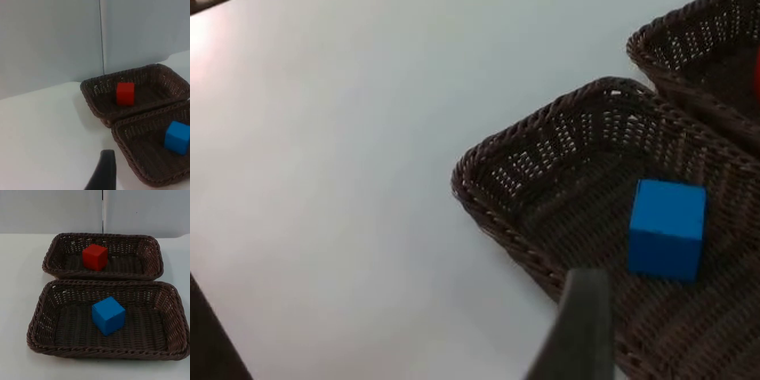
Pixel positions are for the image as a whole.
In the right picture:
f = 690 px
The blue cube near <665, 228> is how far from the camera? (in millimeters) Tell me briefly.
Looks like 483mm.
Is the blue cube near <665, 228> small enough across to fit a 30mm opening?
no
